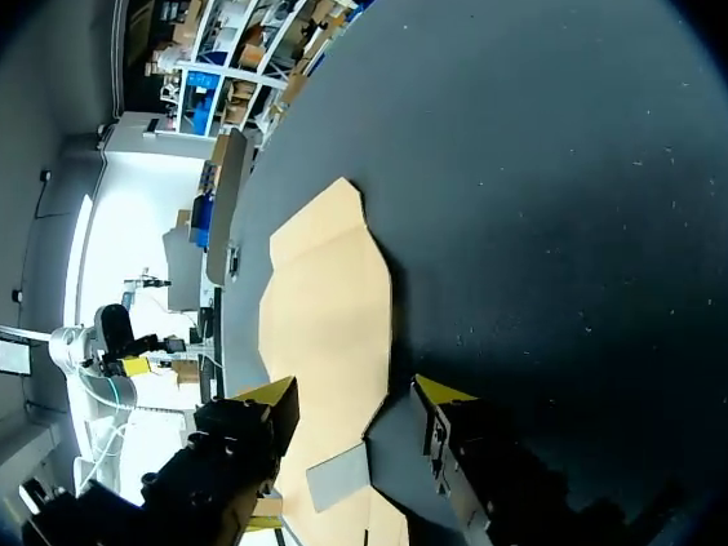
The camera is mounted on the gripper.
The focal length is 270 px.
Comparing the box at column 329, row 324 with the spot at pixel column 301, row 172, the object at greater depth is the spot at pixel column 301, row 172.
The depth offset of the spot at pixel column 203, row 120 relative to the spot at pixel column 320, row 212 is 231.6 cm.
The straight-line distance between the box at column 329, row 324 and the spot at pixel column 169, row 147 is 385.6 cm.
The distance from the camera to the spot at pixel column 169, row 147 is 260.1 cm.
In this photo, of the spot at pixel column 567, row 282 and the spot at pixel column 232, row 84, the one closer to the camera is the spot at pixel column 567, row 282.
The camera depth at the spot at pixel column 192, row 278 is 267.2 cm.
The straight-line distance between the spot at pixel column 320, row 212 and the spot at pixel column 232, row 84 is 298.1 cm.
